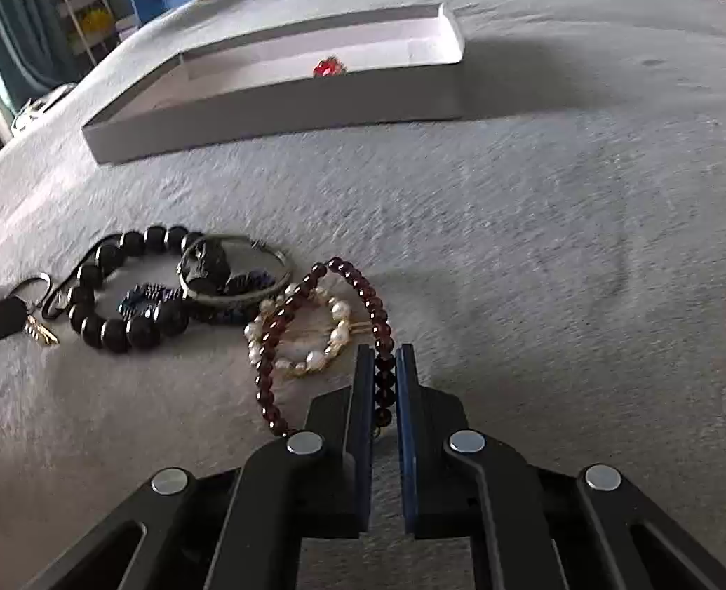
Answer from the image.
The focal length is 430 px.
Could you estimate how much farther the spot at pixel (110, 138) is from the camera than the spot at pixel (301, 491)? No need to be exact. Approximately 20 centimeters
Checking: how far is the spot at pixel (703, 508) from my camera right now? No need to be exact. Approximately 8 centimeters
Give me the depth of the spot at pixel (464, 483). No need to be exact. Approximately 7 centimeters
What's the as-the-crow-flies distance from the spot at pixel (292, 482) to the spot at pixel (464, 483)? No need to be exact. Approximately 3 centimeters
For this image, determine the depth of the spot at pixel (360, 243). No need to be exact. Approximately 18 centimeters
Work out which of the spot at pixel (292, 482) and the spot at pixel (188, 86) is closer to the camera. The spot at pixel (292, 482)
